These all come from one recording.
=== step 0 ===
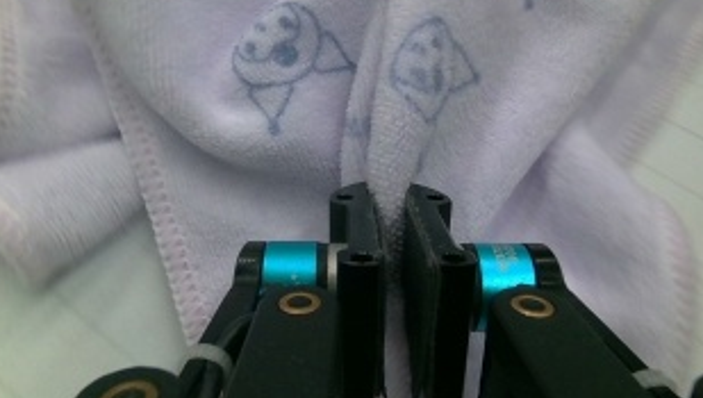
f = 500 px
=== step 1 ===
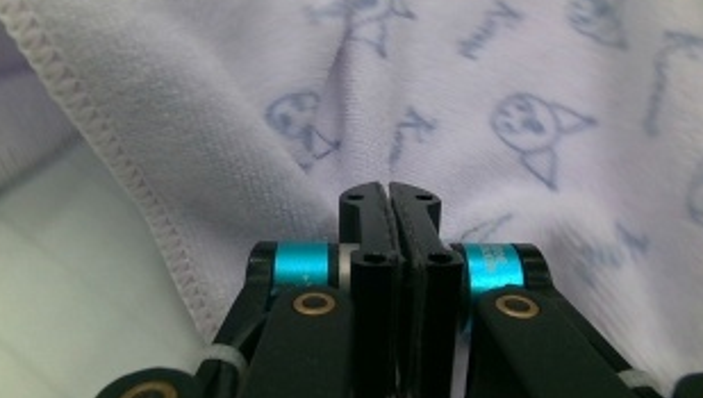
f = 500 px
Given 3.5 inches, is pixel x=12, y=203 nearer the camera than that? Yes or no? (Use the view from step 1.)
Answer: no
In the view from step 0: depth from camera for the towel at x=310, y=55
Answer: 4.3 inches
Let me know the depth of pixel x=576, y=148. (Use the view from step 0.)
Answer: 4.6 inches
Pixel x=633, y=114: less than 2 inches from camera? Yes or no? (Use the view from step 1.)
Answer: no
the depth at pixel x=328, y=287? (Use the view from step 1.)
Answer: 3.0 inches
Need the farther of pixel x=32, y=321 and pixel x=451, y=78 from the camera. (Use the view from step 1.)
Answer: pixel x=451, y=78
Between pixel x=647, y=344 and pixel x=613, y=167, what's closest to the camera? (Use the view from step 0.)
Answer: pixel x=647, y=344
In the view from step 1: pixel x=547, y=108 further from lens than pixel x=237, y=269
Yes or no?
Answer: yes
